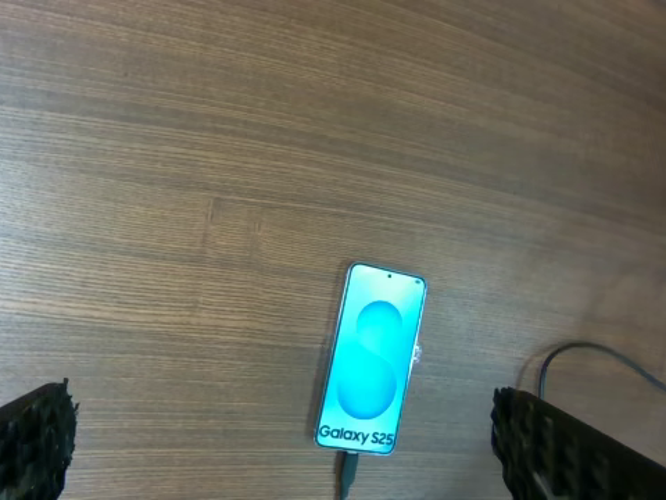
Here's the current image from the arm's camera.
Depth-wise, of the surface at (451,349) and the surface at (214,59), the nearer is the surface at (214,59).
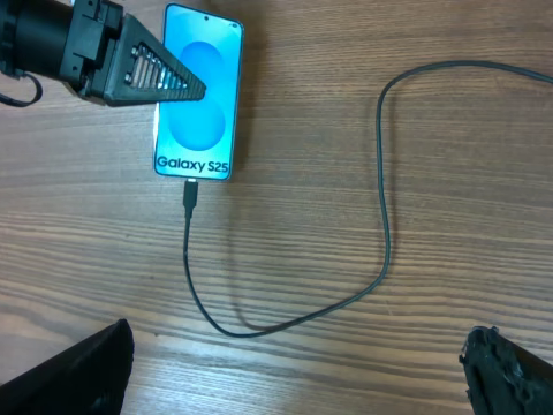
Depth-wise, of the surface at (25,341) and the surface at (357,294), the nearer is the surface at (357,294).
